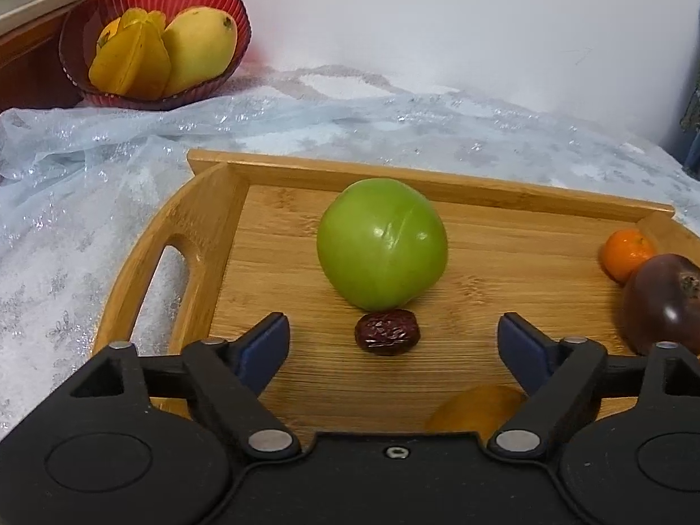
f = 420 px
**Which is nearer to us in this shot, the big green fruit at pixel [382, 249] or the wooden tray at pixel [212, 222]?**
Out of the big green fruit at pixel [382, 249] and the wooden tray at pixel [212, 222], closest to the camera is the big green fruit.

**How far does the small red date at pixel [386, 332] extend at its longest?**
From one end to the other, the small red date at pixel [386, 332] is roughly 1.1 inches.

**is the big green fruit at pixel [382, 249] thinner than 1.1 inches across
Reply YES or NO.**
NO

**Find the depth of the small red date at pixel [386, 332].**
From where the picture was taken, the small red date at pixel [386, 332] is about 7.1 inches away.

